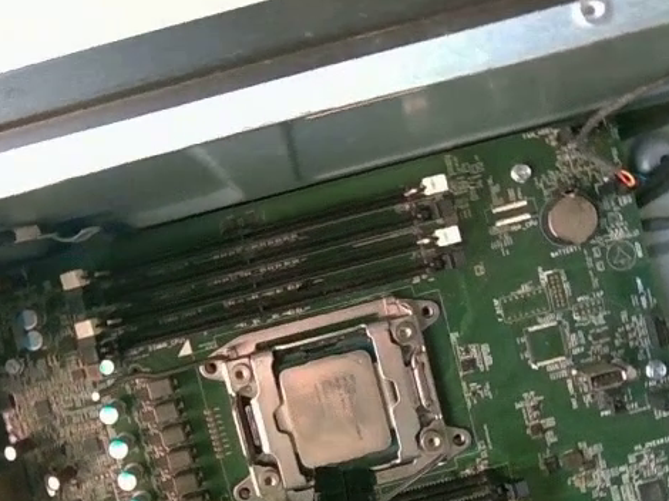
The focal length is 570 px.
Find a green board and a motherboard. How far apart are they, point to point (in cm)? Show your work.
Green board: at (540, 310), depth: about 23.6 cm
Motherboard: at (441, 322), depth: about 23.7 cm
Offset in the image plane: about 4.2 cm
Depth offset = 23.7 - 23.6 = 0.1 cm
Distance = sqrt(offset in the image plane^2 + depth offset^2) = sqrt(4.2^2 + 0.1^2) = 4.2 cm
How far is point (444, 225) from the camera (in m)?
0.231
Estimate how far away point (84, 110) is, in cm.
8.8
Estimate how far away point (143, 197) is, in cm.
19.2
